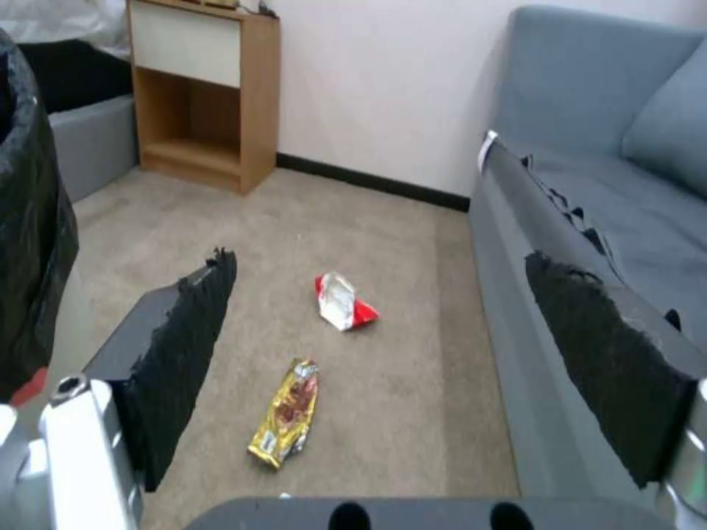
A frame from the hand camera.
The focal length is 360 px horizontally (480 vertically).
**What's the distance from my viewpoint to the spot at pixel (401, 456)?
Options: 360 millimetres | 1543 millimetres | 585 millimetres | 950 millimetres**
585 millimetres

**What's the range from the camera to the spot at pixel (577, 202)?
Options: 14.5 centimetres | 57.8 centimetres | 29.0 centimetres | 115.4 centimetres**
57.8 centimetres

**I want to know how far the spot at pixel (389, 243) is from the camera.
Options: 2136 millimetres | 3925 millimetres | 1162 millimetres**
1162 millimetres

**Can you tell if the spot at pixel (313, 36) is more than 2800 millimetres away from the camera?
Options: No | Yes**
No

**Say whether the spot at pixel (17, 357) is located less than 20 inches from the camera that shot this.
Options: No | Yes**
Yes

